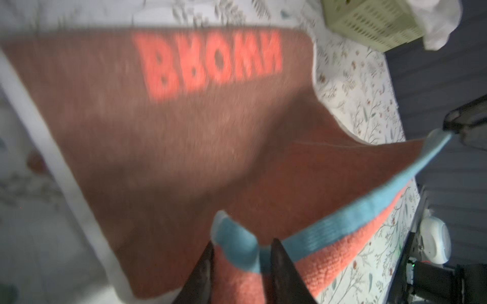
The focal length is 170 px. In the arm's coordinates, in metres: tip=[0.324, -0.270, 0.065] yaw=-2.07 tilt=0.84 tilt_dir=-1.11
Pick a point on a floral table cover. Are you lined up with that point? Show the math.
Floral table cover: pixel (354, 87)
Going straight down, the gripper lands at: (242, 250)
Offset right in the picture ≈ 0.282 m
Offset up in the picture ≈ 0.206 m
Picture right, in the arm's axes = (cos(yaw), sin(yaw)) = (cos(-2.07), sin(-2.07)) = (-0.479, -0.878)
Picture up, in the arm's axes = (-sin(yaw), cos(yaw)) = (0.878, -0.479)
Move = offset right * picture right + offset up * picture up = 0.282 * (-0.479, -0.878) + 0.206 * (0.878, -0.479) = (0.046, -0.346) m
New position = tip + move = (0.324, -0.270) + (0.046, -0.346) = (0.370, -0.616) m
Length of the move = sqrt(0.046^2 + (-0.346)^2) = 0.349 m
Lined up (within 0.02 m)? 0.349 >= 0.02, so no
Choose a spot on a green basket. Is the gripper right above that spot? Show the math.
Green basket: pixel (378, 23)
Going straight down, the gripper lands at: (242, 250)
Offset right in the picture ≈ 0.274 m
Offset up in the picture ≈ 0.289 m
Picture right, in the arm's axes = (cos(yaw), sin(yaw)) = (cos(-2.07), sin(-2.07)) = (-0.479, -0.878)
Picture up, in the arm's axes = (-sin(yaw), cos(yaw)) = (0.878, -0.479)
Move = offset right * picture right + offset up * picture up = 0.274 * (-0.479, -0.878) + 0.289 * (0.878, -0.479) = (0.122, -0.379) m
New position = tip + move = (0.324, -0.270) + (0.122, -0.379) = (0.446, -0.649) m
Length of the move = sqrt(0.122^2 + (-0.379)^2) = 0.398 m
Lined up (within 0.02 m)? 0.398 >= 0.02, so no
